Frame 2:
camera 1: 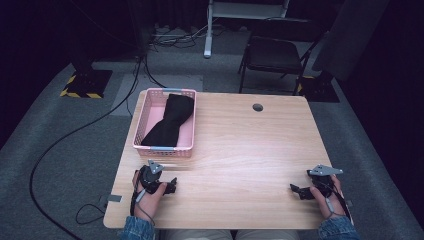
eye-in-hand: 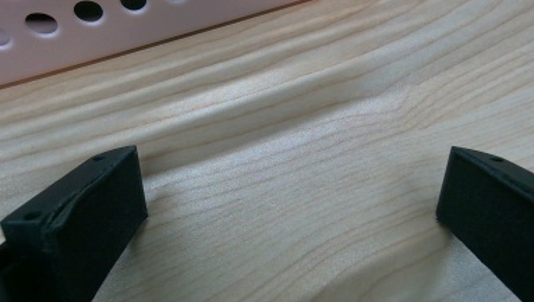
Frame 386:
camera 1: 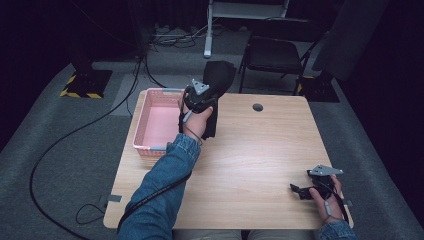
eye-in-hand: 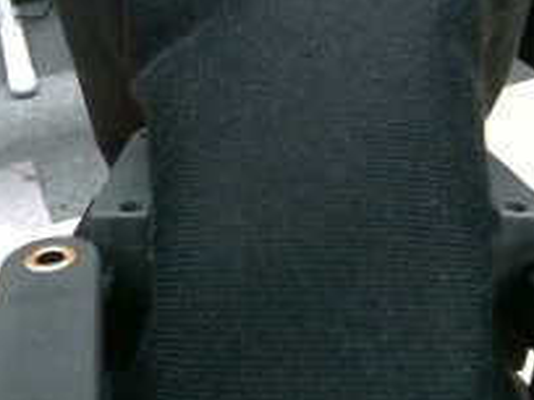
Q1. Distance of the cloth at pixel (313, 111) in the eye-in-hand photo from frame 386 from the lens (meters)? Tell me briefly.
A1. Around 0.073 m.

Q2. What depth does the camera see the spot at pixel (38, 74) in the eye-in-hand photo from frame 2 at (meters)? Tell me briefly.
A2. 0.113 m, roughly.

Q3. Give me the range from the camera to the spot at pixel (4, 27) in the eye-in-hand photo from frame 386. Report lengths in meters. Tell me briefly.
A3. 1.694 m.

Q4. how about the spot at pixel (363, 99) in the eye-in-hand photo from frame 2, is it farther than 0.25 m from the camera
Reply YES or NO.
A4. NO

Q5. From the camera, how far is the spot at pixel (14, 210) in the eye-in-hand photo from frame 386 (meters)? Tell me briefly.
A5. Its depth is about 1.241 m.

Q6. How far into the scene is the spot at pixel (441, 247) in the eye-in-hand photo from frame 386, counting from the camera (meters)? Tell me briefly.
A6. 0.070 m from the camera.

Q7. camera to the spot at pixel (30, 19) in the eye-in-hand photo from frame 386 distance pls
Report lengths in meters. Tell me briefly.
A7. It's roughly 1.874 m from the lens.

